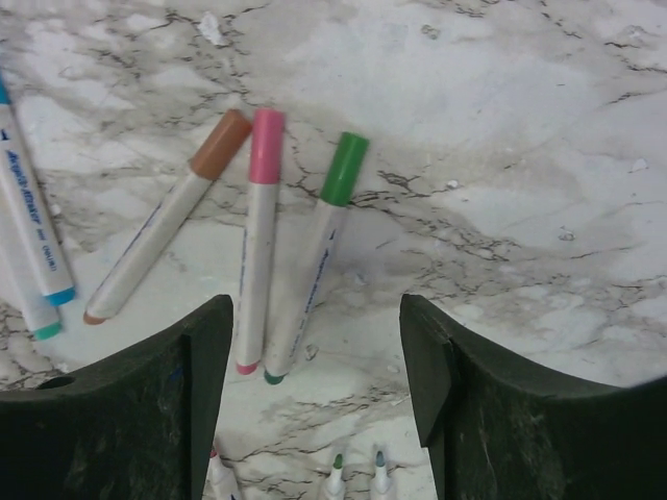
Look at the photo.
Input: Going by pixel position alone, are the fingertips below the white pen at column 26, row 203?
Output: Yes.
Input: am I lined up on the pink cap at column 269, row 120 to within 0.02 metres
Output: No
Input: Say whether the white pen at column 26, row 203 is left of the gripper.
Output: Yes
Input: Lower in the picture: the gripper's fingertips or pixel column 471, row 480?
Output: In the picture, pixel column 471, row 480 appears lower than the gripper's fingertips.
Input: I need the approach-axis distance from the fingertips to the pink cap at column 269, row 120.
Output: I'd say 6.7 centimetres.
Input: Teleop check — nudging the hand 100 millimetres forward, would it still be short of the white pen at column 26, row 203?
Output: No
